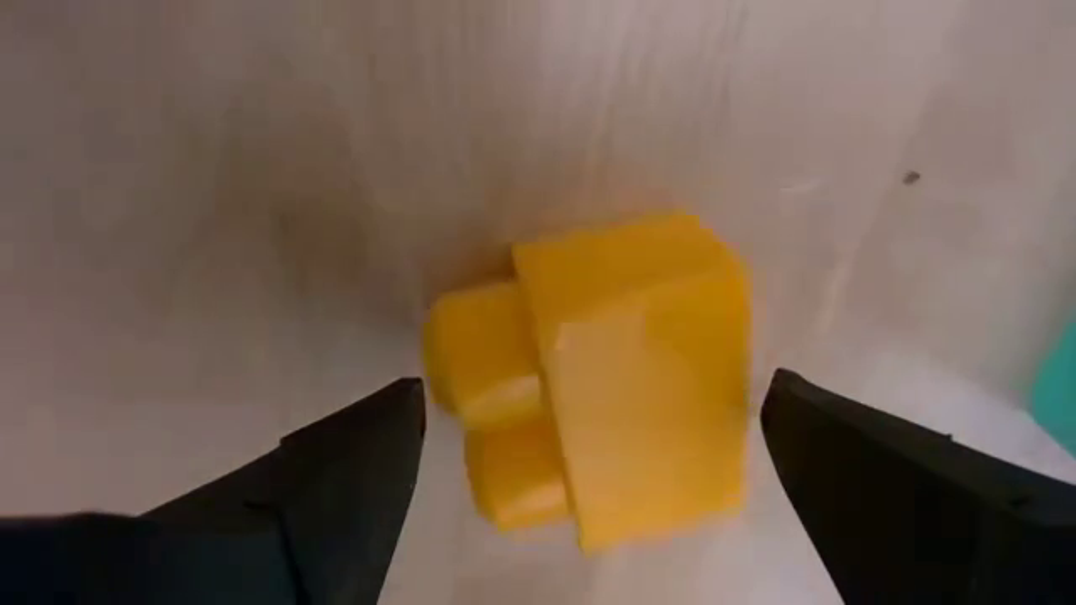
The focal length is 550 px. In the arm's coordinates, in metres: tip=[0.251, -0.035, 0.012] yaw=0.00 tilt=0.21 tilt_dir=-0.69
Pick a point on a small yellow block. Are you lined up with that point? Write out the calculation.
Small yellow block: pixel (513, 456)
Going straight down, the gripper lands at: (592, 397)
Gap right in the picture ≈ -0.016 m
Gap up in the picture ≈ -0.015 m
Picture right, in the arm's axes = (cos(yaw), sin(yaw)) = (cos(0.00), sin(0.00)) = (1.000, 0.000)
Picture up, in the arm's axes = (-sin(yaw), cos(yaw)) = (0.000, 1.000)
Move = gap right × picture right + gap up × picture up = -0.016 × (1.000, 0.000) + (-0.015) × (0.000, 1.000) = (-0.016, -0.015) m
Target = tip + move = (0.251, -0.035) + (-0.016, -0.015) = (0.235, -0.050) m
Distance to move = √((-0.016)² + (-0.015)²) = 0.022 m
Lined up (within 0.02 m)? 0.022 ≥ 0.02, so no
